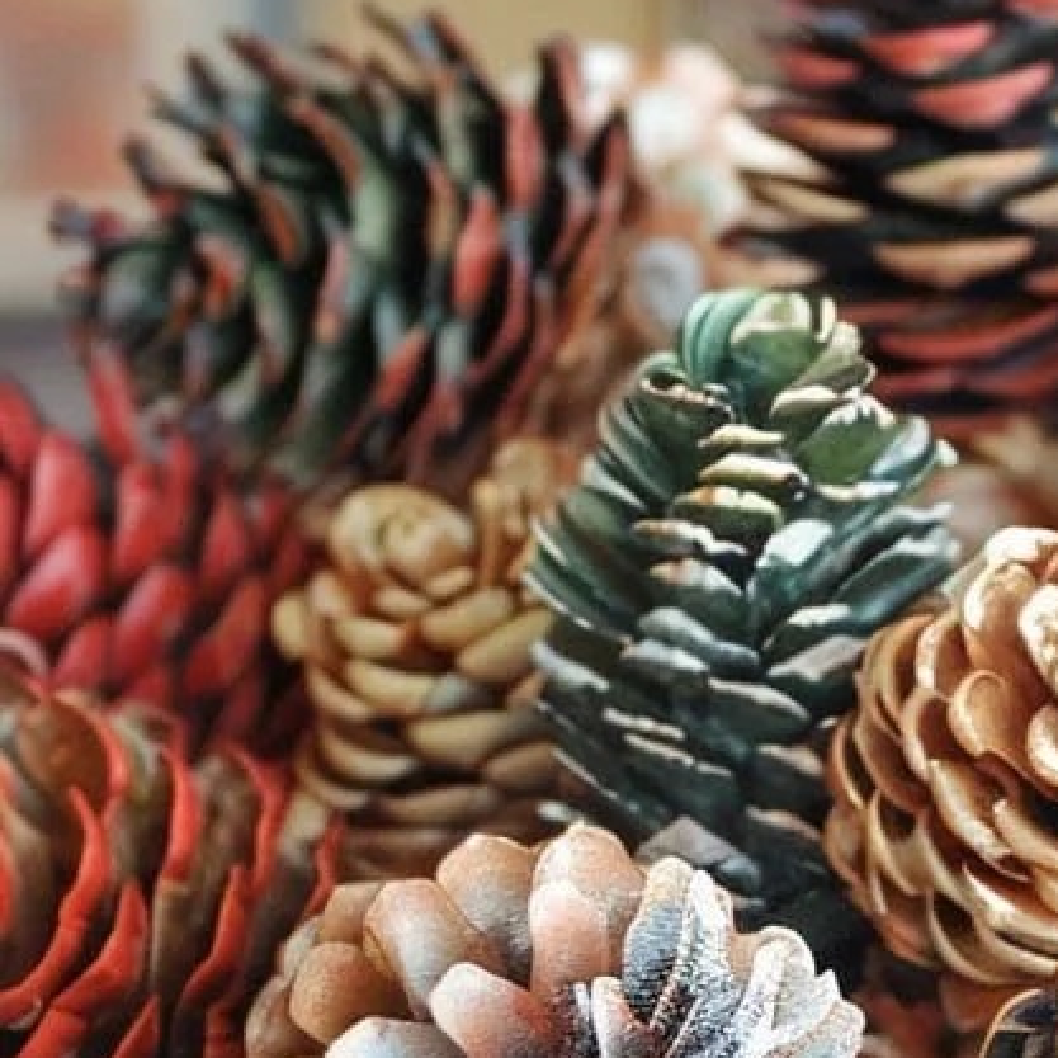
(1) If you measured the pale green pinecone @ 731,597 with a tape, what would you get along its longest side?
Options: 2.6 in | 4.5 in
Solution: 2.6 in
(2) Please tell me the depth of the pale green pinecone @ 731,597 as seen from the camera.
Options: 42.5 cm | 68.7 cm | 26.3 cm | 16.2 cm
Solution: 68.7 cm
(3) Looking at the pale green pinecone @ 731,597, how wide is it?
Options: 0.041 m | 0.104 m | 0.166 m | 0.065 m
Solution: 0.041 m
